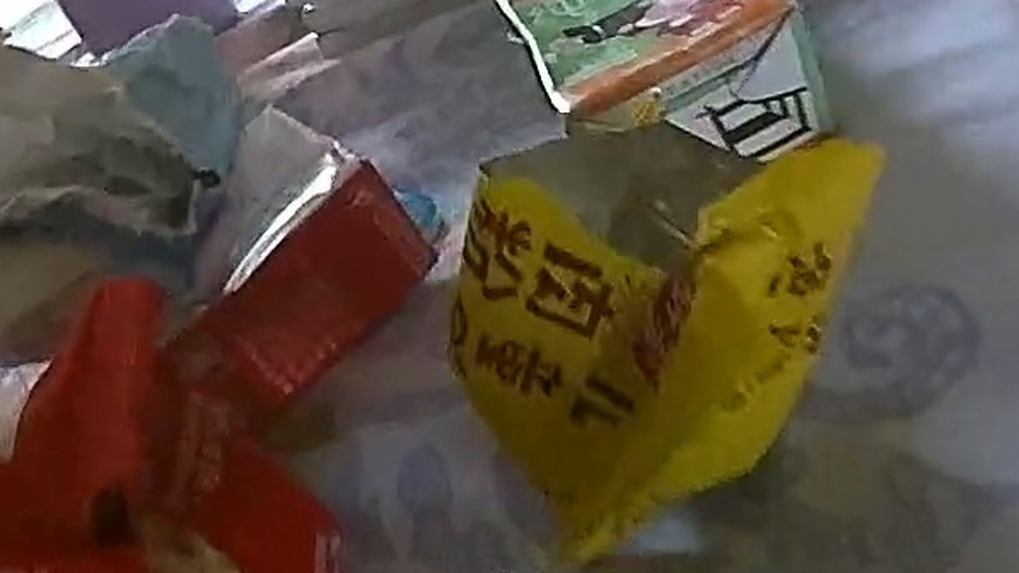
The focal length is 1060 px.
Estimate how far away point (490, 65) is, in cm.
24.5
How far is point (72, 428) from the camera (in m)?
0.12
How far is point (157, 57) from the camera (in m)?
0.15
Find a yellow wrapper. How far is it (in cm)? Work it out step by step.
Pixel: (642, 299)
Endpoints: (462, 267), (803, 382)
Size in the image = √((803 - 462)² + (382 - 267)²) = 360 px
Actual size ≈ 4.2 cm
Depth = focal length · actual size / size in the image = 1060 · 4.2 / 360 = 12.4 cm
